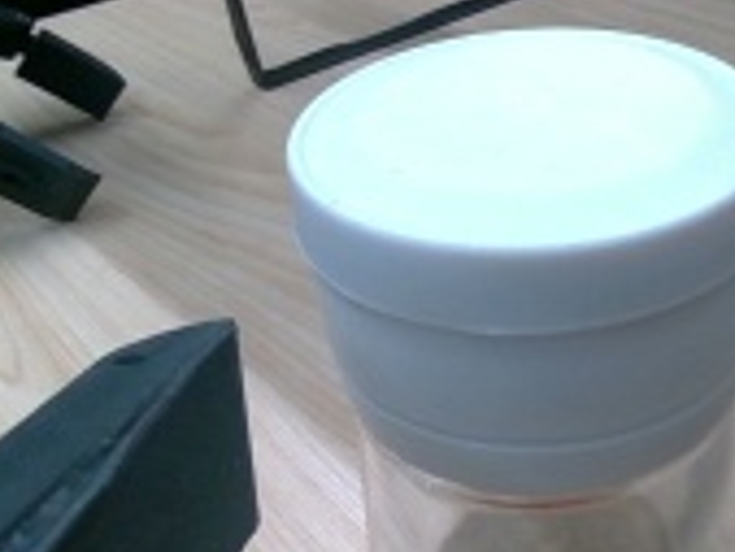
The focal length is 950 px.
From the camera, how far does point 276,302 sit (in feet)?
1.209

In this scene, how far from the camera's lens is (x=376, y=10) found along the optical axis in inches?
24.56

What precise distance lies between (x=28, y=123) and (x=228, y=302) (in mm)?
216

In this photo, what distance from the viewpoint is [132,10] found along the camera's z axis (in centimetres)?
67.7

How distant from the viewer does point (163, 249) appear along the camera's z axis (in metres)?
0.412

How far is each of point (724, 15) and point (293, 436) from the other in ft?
1.314

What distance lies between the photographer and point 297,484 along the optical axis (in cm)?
28.9

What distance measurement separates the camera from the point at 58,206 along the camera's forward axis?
43.3cm

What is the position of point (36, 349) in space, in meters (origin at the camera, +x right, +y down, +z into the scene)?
(-0.114, 0.027, 0.366)

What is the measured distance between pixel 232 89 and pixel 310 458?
0.984 ft

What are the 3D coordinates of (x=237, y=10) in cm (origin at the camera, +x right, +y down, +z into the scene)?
(-6.6, -14.1, 53.0)

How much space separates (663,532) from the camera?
137 mm

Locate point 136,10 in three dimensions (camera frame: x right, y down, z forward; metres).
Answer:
(-0.147, -0.176, 0.676)

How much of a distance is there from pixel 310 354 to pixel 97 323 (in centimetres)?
8.6

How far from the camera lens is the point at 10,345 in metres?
0.370

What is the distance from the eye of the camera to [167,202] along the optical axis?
44.7 centimetres
